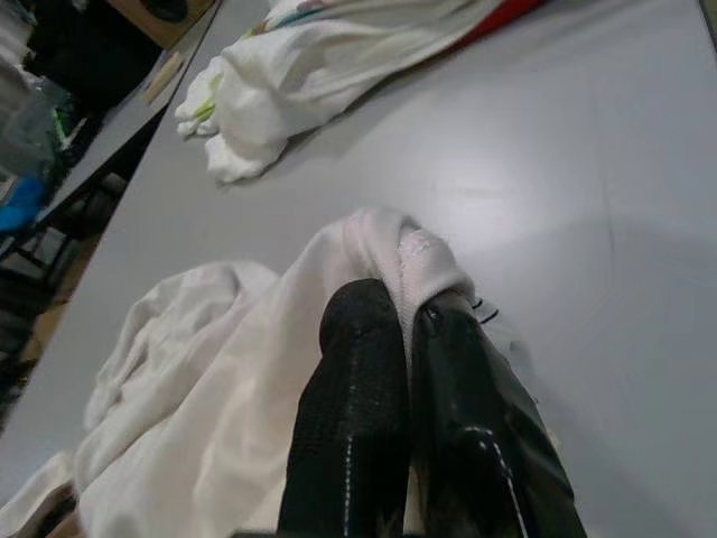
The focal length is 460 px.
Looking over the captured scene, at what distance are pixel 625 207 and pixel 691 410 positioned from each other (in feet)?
0.250

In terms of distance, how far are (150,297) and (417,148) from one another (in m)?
0.243

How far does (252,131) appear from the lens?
0.378 metres

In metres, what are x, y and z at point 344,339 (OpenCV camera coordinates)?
(-0.003, 0.011, 0.071)

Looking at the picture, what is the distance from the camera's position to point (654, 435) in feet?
0.429

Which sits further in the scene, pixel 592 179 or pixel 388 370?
pixel 592 179

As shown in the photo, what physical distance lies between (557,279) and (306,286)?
106mm

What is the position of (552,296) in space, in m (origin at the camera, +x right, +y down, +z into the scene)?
(0.071, 0.010, 0.172)

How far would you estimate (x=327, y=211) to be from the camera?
30.6 cm

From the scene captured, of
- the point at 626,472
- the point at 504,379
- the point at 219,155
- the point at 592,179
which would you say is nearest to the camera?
the point at 504,379

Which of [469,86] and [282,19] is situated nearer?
[469,86]

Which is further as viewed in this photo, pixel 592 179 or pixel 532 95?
pixel 532 95

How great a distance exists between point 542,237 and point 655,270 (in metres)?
0.045

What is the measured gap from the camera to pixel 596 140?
0.635 feet

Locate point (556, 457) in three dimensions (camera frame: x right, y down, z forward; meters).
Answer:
(0.027, 0.026, 0.064)

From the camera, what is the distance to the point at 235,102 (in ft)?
1.226

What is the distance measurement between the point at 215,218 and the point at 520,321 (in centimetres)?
32.8

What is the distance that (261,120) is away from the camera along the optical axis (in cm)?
36.7

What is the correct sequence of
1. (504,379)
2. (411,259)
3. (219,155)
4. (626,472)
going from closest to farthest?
(504,379), (411,259), (626,472), (219,155)

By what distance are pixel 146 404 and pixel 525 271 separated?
7.64 inches

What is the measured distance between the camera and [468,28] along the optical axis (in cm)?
27.8

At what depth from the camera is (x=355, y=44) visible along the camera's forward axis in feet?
1.020

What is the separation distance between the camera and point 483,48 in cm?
27.7
